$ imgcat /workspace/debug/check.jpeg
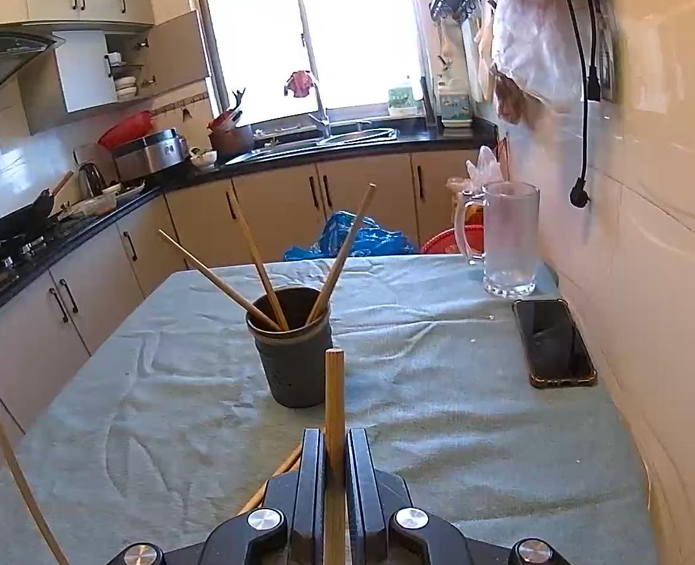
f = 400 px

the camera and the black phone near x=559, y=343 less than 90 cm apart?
Yes
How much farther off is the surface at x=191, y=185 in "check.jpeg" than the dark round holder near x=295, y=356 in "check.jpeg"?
Around 126.3 cm, I think.
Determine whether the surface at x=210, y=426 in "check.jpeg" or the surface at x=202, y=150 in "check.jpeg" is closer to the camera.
The nearer one is the surface at x=210, y=426 in "check.jpeg".
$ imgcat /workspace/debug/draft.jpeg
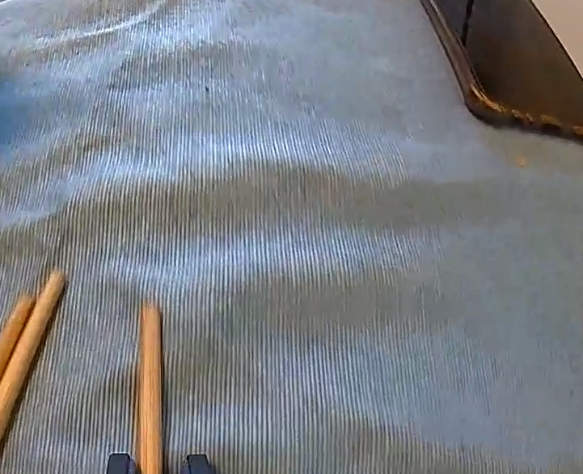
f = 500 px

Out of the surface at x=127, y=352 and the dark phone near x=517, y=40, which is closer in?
The surface at x=127, y=352 is nearer the lens.
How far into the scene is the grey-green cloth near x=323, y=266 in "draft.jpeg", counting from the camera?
The grey-green cloth near x=323, y=266 in "draft.jpeg" sits about 15.2 cm away.
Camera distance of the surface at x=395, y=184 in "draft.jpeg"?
Estimated at 17.3 cm.
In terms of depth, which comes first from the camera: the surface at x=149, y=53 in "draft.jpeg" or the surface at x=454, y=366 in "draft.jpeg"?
Looks like the surface at x=454, y=366 in "draft.jpeg".
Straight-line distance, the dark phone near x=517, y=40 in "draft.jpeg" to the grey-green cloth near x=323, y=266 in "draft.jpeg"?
Straight line: 18.0 cm.
